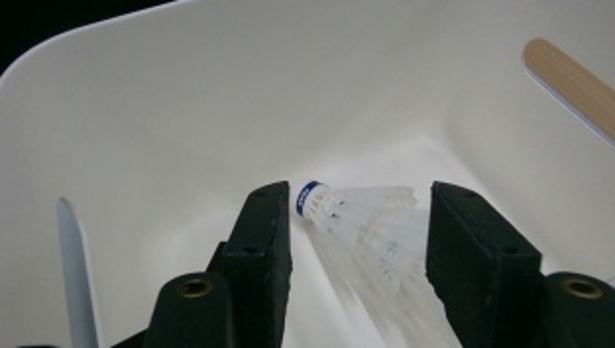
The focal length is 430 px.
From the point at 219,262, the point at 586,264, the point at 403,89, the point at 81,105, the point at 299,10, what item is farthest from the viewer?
the point at 403,89

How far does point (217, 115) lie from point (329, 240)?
103 millimetres

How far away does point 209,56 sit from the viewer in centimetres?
21.7

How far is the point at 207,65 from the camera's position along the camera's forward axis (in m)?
0.220

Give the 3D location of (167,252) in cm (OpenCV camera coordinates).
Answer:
(-8.8, 5.0, 27.2)

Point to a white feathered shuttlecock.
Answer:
(370, 225)

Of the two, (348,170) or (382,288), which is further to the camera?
(348,170)

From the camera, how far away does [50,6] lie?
29.48 inches

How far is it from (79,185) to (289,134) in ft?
0.416

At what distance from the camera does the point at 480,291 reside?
74 millimetres

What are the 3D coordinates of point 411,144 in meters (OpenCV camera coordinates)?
(0.079, -0.022, 0.322)

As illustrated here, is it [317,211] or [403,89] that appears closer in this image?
[317,211]

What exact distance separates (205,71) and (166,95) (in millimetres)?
23

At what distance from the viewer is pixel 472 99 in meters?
0.291

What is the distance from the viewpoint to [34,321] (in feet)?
0.405

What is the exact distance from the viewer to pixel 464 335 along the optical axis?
3.20 inches

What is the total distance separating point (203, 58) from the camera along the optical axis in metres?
0.216

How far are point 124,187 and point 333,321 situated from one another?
0.452ft
